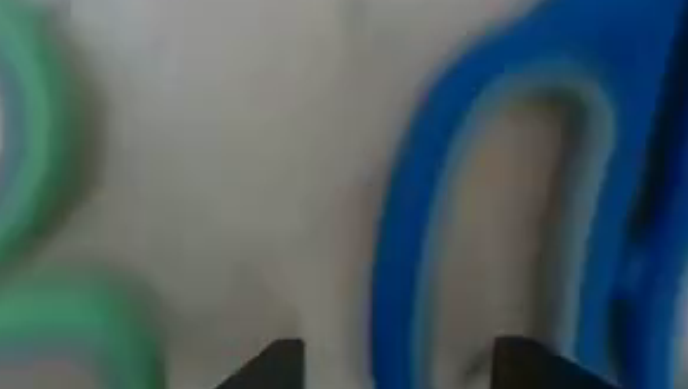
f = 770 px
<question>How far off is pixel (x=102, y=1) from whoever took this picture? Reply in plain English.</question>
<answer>9.5 centimeters or so.</answer>
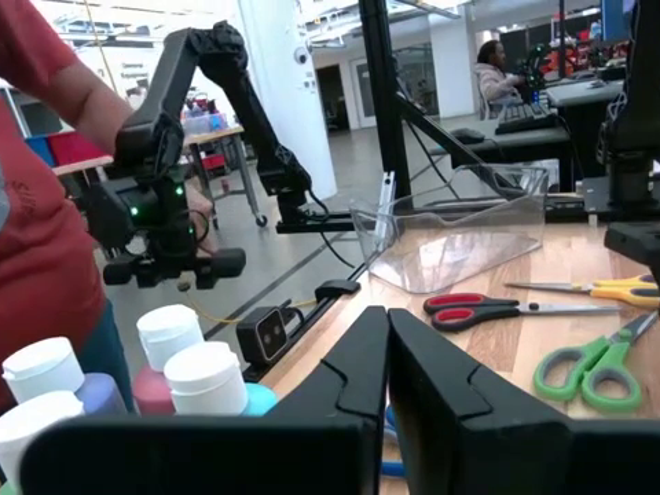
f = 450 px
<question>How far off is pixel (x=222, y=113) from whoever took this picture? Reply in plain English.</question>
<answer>364.7 centimeters or so.</answer>
